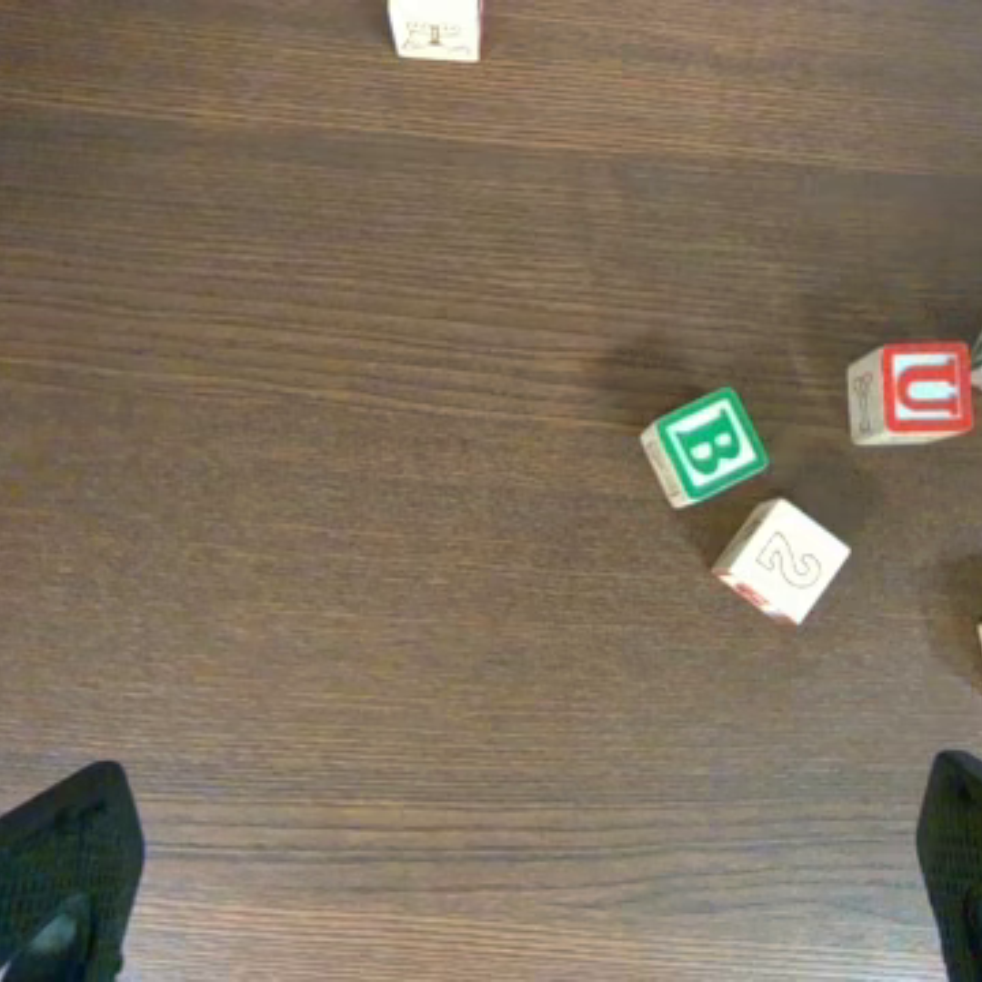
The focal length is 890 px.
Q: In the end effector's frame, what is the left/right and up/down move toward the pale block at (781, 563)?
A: 81 millimetres to the right, 77 millimetres down.
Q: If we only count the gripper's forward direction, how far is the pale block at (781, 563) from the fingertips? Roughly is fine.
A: 181 millimetres.
